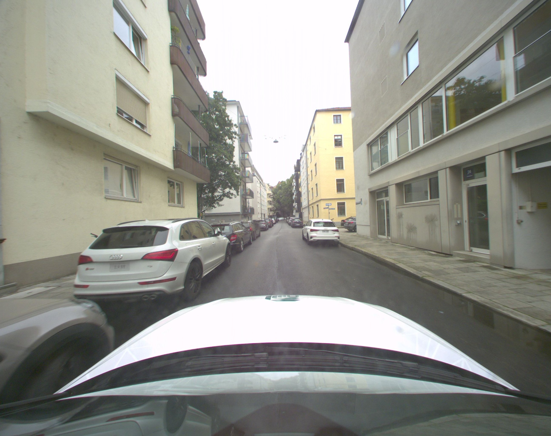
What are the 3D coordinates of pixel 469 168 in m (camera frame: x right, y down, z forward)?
(5.94, -1.47, 6.43)

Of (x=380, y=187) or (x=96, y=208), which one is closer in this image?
(x=96, y=208)

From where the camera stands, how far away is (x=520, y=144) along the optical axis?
4719mm

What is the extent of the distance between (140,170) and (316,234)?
29.0 feet

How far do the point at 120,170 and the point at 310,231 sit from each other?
8.97 metres

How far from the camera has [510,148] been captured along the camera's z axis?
5011mm

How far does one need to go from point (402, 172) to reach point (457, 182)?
9.49 feet

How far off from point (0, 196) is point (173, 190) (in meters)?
8.58

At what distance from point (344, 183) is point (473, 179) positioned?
2385 cm

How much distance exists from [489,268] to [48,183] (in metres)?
11.5

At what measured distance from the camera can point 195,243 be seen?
434 cm

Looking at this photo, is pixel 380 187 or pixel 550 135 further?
pixel 380 187

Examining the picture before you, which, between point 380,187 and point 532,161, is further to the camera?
point 380,187

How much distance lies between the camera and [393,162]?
9968mm

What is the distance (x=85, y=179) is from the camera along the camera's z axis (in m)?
6.35

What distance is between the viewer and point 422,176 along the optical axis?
8.32 metres

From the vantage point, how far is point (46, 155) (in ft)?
17.5

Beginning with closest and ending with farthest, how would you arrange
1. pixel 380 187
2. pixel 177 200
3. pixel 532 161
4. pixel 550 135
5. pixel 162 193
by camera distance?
pixel 550 135
pixel 532 161
pixel 162 193
pixel 380 187
pixel 177 200

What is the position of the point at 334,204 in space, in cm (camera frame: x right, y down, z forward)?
(788, -175, 2952)

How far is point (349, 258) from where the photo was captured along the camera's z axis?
7730 millimetres

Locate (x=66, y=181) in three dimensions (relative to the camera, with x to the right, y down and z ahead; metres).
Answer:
(-6.00, -0.99, 5.81)

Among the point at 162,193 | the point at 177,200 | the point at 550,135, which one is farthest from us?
the point at 177,200

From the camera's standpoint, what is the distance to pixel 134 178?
8.94m
